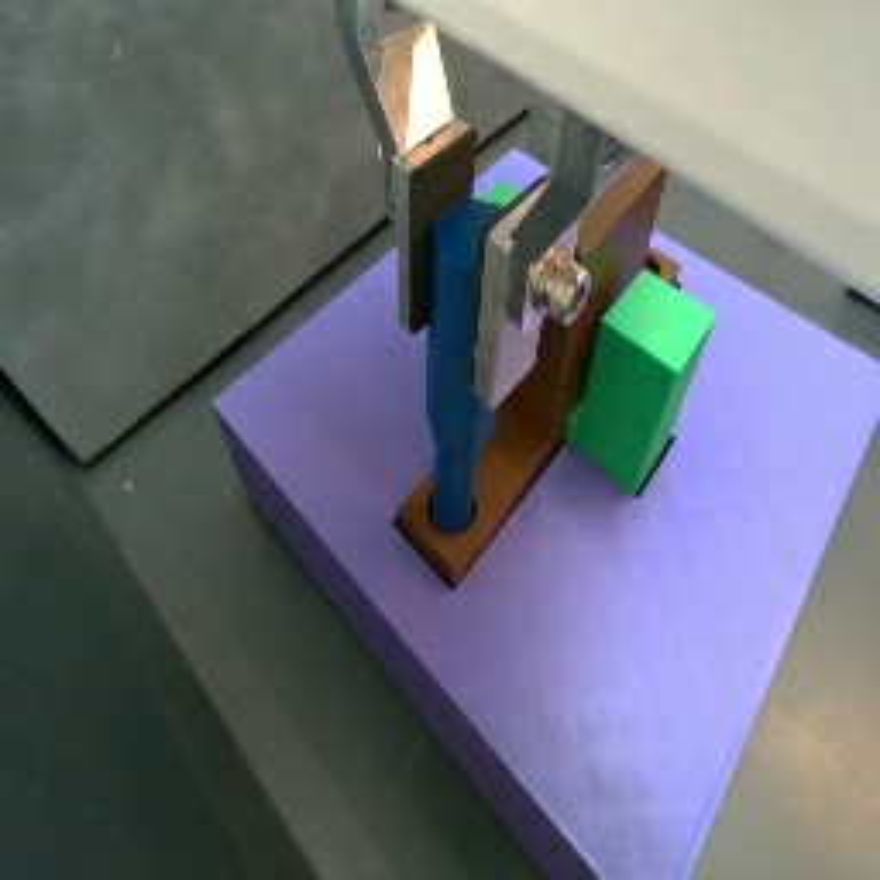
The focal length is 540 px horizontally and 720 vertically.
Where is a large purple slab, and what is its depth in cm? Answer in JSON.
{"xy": [603, 672], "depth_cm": 18.7}
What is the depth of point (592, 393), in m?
0.213
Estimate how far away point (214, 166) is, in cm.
33.6
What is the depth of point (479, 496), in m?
0.212
